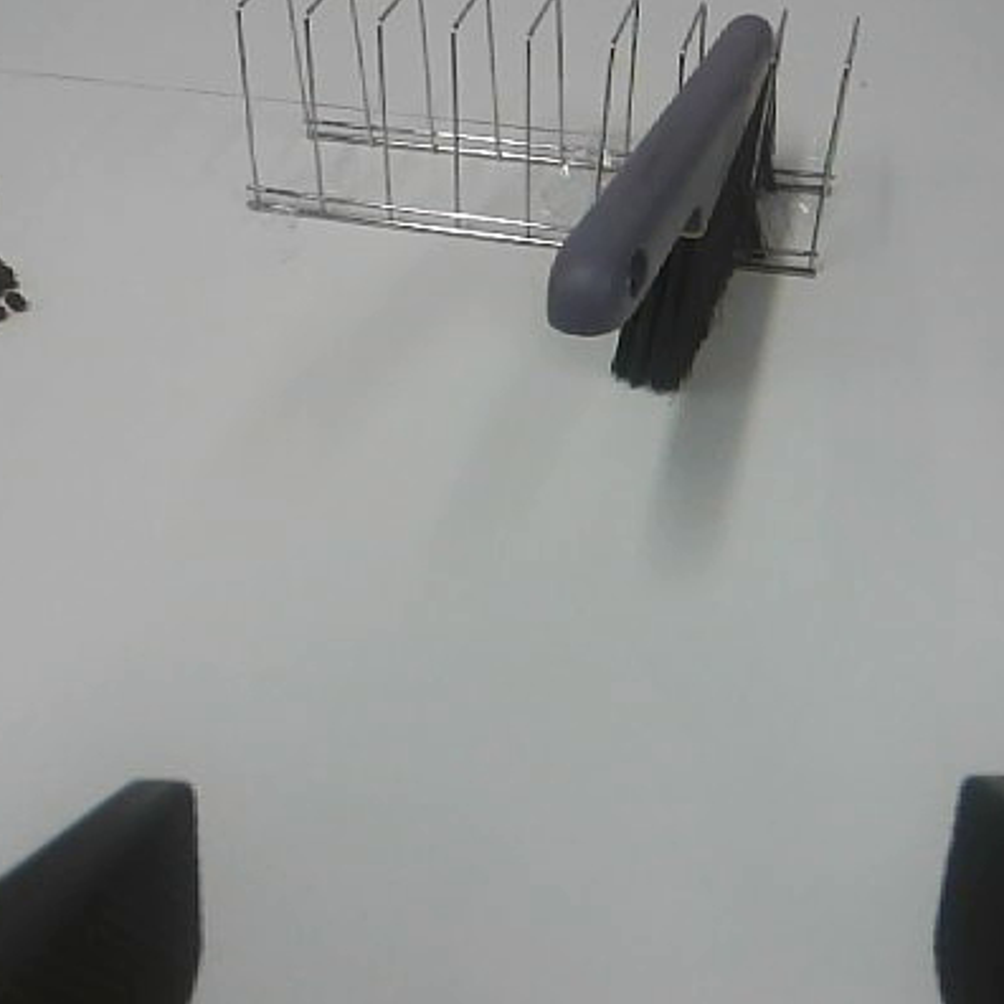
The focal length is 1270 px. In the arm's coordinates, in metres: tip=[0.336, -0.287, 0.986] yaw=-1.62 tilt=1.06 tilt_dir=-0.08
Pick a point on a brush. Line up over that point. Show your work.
Brush: at (673, 186)
Where the gripper would land: below the picture
Offset right in the picture ≈ 0.052 m
Offset up in the picture ≈ 0.335 m
Picture right, in the arm's axes = (cos(yaw), sin(yaw)) = (cos(-1.62), sin(-1.62)) = (-0.049, -0.999)
Picture up, in the arm's axes = (-sin(yaw), cos(yaw)) = (0.999, -0.049)
Move = offset right × picture right + offset up × picture up = 0.052 × (-0.049, -0.999) + 0.335 × (0.999, -0.049) = (0.332, -0.068) m
New position = tip + move = (0.336, -0.287) + (0.332, -0.068) = (0.668, -0.355) m
Distance to move = √(0.332² + (-0.068)²) = 0.339 m
Lined up already (within 0.02 m)? 0.339 ≥ 0.02, so no
